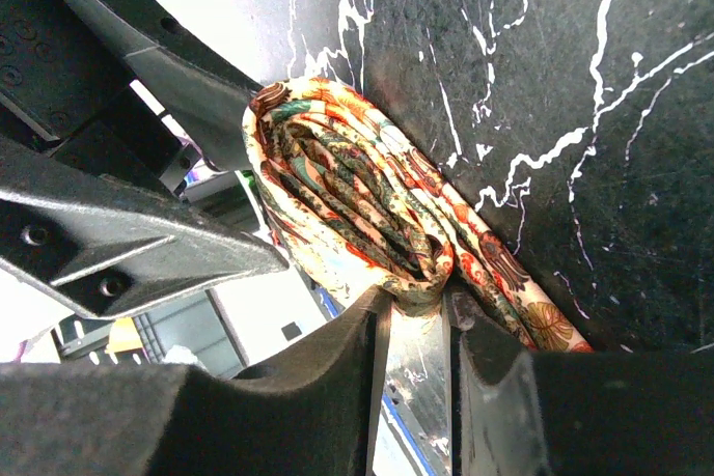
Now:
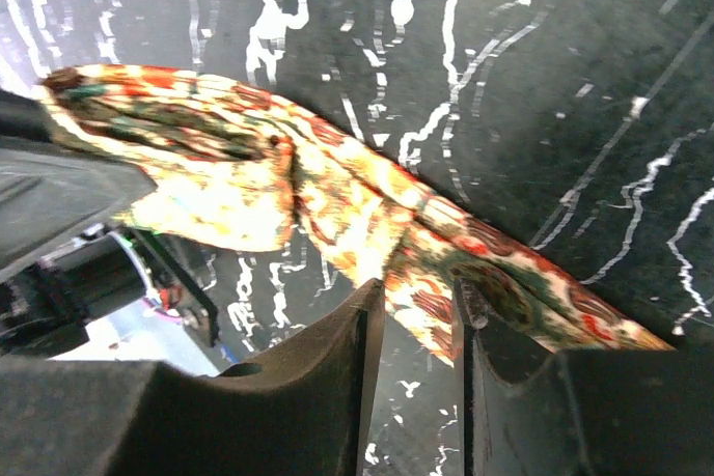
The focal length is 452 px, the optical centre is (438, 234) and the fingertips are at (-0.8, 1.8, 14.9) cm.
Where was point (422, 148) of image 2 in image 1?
[535, 179]
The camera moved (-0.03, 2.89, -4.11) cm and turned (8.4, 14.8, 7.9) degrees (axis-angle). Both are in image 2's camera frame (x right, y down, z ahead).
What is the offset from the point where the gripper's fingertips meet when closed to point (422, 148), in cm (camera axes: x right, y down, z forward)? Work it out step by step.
Same point in image 1: (535, 179)
Lens distortion: small
Without the rotation = (535, 179) rotated by (-8.4, -14.8, -7.9) degrees = (413, 242)
Parallax in y = 242 - 148 = 94 px
Pixels from centre = 242 - 234 = 8 px
Depth = (focal length * move down - pixels from centre * move ahead) / parallax = (452 * 2.89 - 8 * (-4.11)) / 94 = (1306.28 - (-32.88)) / 94 = 1339.16 / 94 = 14.2 cm
Right of the camera = (x - centre x) * depth / focal length = (422 - 438) * 14.2 / 452 = -0.5 cm
Down from the camera = (y - centre y) * depth / focal length = (148 - 234) * 14.2 / 452 = -2.7 cm
From the fingertips = (right, down, depth) - fingertips = (-0.5, -2.7, 14.2) - (-0.8, 1.8, 14.9) = (0.3, -4.5, -0.7) cm
Between the fingers? no
